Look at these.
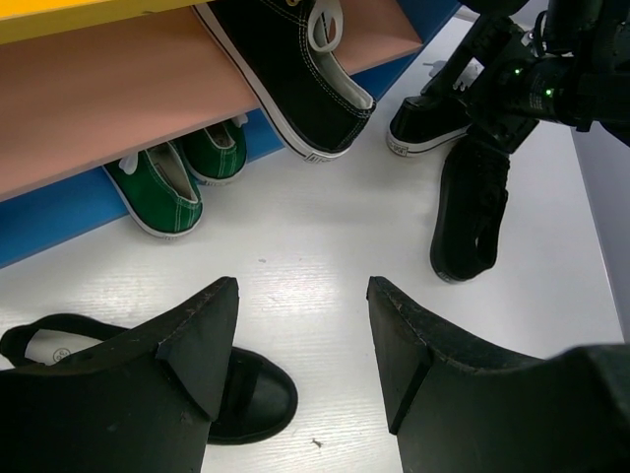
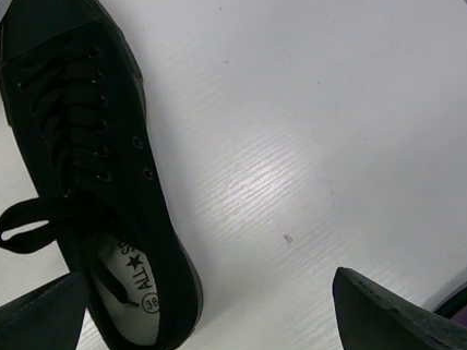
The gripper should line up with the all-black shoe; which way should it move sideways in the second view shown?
Left.
